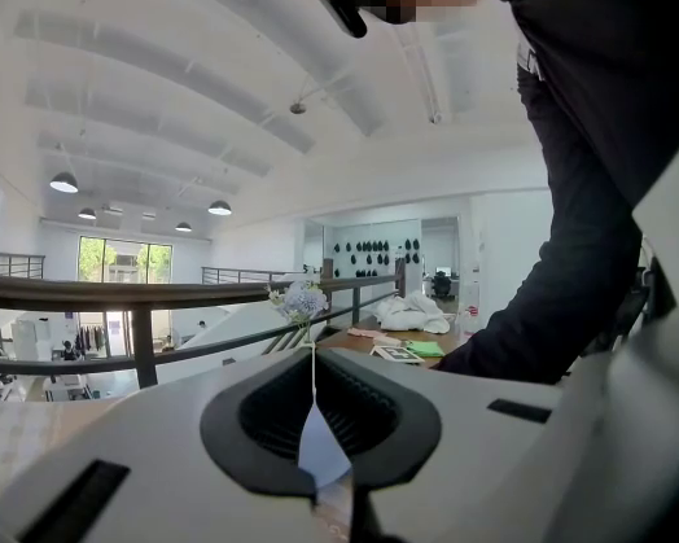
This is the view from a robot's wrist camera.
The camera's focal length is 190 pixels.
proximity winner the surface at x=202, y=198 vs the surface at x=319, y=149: The surface at x=319, y=149.
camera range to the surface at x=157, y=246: 15.7ft.
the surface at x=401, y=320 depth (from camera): 3.8ft.
